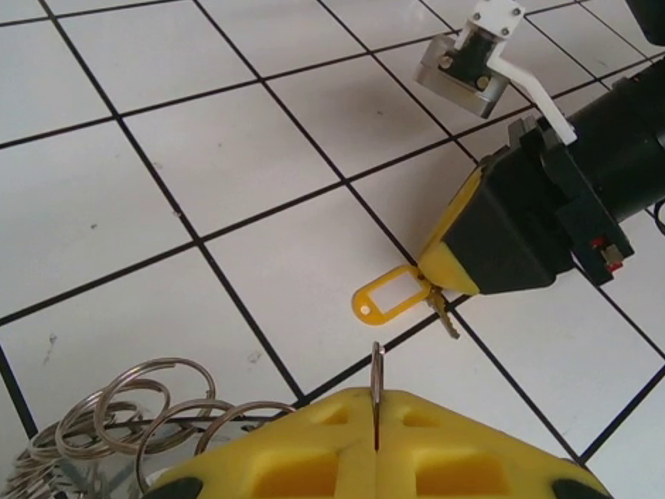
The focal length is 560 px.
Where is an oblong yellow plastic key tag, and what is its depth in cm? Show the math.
Pixel: (389, 283)
Edge pixels: (380, 278), (401, 313)
Apparent size = sqrt((401 - 380)^2 + (313 - 278)^2) = 41 px
Actual size ≈ 2.3 cm
Distance = focal length * actual size / apparent size = 560 * 2.3 / 41 = 31.4 cm
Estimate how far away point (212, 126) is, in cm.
34.7
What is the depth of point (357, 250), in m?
0.319
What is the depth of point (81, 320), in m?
0.252
